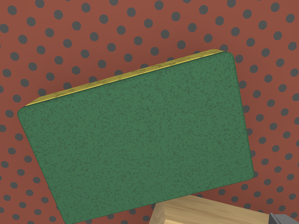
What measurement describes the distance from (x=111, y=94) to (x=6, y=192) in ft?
0.332

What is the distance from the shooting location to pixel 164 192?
136 mm

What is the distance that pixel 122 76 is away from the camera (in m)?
0.132

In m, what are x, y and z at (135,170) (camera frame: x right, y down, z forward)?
(-0.007, 0.029, 0.132)

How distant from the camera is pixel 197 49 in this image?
0.142 meters

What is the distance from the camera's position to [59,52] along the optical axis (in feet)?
0.460

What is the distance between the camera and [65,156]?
0.423ft

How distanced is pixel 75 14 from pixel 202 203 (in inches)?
5.12

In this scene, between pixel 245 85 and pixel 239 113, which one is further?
pixel 245 85

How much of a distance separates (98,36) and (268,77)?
9.6cm

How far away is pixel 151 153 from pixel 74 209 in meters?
0.050

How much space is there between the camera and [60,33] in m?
0.137

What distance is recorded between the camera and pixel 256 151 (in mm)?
160

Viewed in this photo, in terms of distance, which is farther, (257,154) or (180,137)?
(257,154)

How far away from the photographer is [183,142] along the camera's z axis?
12.9 centimetres

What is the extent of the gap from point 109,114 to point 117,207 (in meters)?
0.051

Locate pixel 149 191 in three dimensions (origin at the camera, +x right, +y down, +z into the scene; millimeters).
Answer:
(0, 41, 136)

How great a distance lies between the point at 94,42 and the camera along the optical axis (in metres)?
0.139

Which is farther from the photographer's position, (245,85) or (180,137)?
(245,85)

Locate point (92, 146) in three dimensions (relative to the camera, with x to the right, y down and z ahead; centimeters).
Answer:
(-2.8, 1.7, 12.8)

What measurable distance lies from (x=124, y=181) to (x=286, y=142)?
10.0cm
